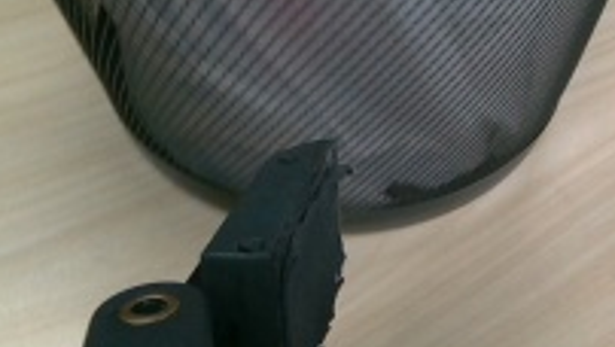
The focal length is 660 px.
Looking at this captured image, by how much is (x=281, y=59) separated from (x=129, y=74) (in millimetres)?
52

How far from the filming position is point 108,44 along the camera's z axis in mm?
195

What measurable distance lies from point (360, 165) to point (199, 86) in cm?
5.4

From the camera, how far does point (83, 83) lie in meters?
0.278

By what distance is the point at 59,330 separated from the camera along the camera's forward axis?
0.222 meters

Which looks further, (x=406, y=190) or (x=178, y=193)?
(x=178, y=193)

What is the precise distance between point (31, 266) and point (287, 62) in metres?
0.118

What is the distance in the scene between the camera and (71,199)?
24.9 cm

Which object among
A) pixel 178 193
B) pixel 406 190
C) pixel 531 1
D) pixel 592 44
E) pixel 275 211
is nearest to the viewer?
pixel 275 211

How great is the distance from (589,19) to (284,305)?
16.9 cm

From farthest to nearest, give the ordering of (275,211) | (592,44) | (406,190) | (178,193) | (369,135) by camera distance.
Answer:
(592,44)
(178,193)
(406,190)
(369,135)
(275,211)

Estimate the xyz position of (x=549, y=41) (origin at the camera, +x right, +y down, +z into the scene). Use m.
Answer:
(0.072, -0.040, 0.187)

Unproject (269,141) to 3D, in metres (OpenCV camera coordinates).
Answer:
(-0.010, -0.010, 0.202)

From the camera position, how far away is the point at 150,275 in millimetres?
230

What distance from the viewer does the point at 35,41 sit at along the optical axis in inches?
11.52

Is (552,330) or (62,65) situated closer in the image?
(552,330)

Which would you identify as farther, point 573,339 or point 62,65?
point 62,65

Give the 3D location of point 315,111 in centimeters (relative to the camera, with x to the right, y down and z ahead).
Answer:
(0.3, -1.8, 18.9)

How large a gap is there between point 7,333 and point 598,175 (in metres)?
0.210

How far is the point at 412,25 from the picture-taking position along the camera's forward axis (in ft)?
0.532

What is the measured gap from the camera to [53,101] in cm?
27.4

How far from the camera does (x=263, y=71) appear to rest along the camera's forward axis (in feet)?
0.584

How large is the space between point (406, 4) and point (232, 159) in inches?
3.23
